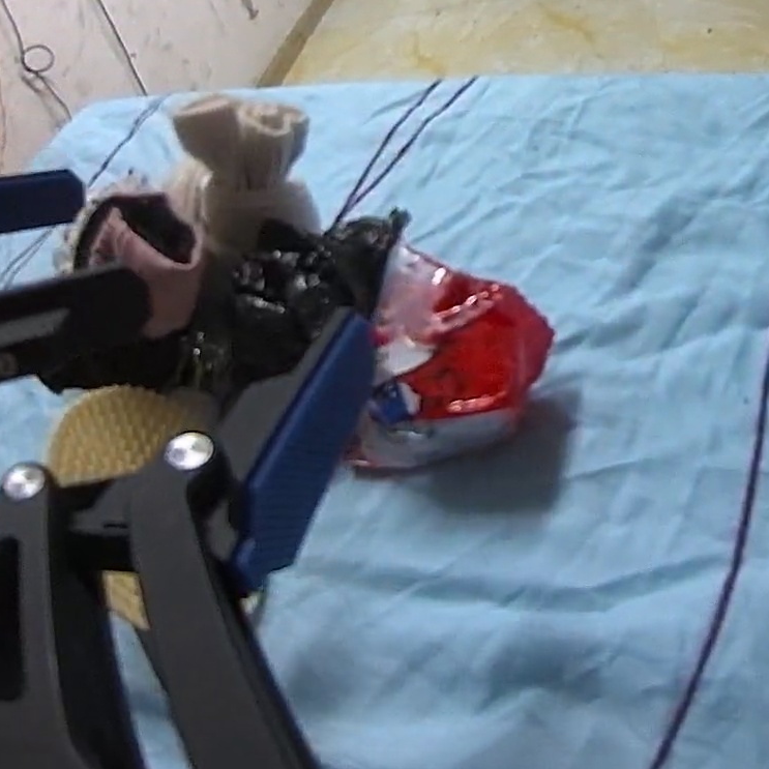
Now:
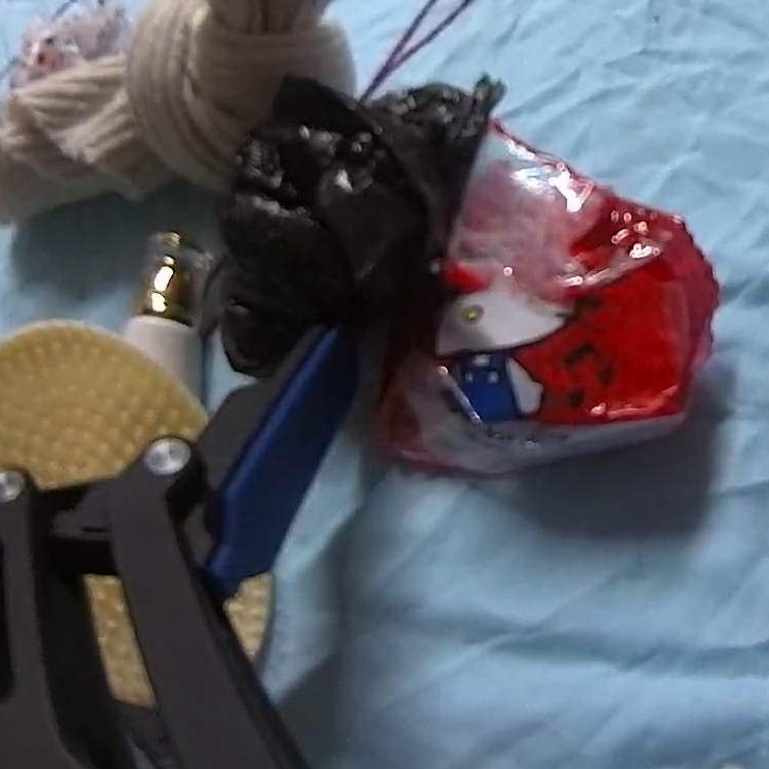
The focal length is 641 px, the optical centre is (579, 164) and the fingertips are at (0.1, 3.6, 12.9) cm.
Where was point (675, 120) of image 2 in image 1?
[545, 223]
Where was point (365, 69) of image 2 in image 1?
[328, 211]
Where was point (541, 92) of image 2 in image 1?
[450, 216]
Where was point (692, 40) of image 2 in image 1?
[561, 161]
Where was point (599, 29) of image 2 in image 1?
[493, 163]
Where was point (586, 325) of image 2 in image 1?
[446, 356]
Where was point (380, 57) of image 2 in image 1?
[340, 201]
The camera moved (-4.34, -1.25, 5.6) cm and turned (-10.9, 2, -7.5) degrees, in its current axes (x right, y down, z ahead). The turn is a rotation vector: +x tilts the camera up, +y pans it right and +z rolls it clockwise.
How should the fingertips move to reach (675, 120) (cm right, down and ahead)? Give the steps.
Same point in image 1: (545, 223)
Lens distortion: small
With the camera's turn undone = (545, 223) rotated by (10.9, -2, 7.5) degrees = (523, 95)
Shift in x = 523 - 675 = -152 px
Pixels from centre = 523 - 579 = -56 px
Depth = (focal length · move right - pixels from centre · move ahead) / shift = (641 · (-4.34) - (-56) · 5.6) / (-152) = (-2781.94 - (-313.6)) / (-152) = -2468.34 / (-152) = 16.2 cm
Right of the camera = (x - centre x) · depth / focal length = (675 - 579) · 16.2 / 641 = 2.4 cm
Down from the camera = (y - centre y) · depth / focal length = (120 - 164) · 16.2 / 641 = -1.1 cm
Offset = (right, down, depth) - fingertips = (2.4, -1.1, 16.2) - (0.1, 3.6, 12.9) = (2.3, -4.7, 3.3) cm
Would closing now pinch that exact spot? no
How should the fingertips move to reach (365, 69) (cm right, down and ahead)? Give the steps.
Same point in image 1: (328, 211)
Lens distortion: too large to triangulate
Depth ≈ 17.9 cm
Right of the camera ≈ -6.3 cm
Down from the camera ≈ -2.8 cm
Offset = (right, down, depth) - fingertips = (-6.3, -2.8, 17.9) - (0.1, 3.6, 12.9) = (-6.4, -6.4, 5.0) cm
Would closing now pinch that exact spot? no
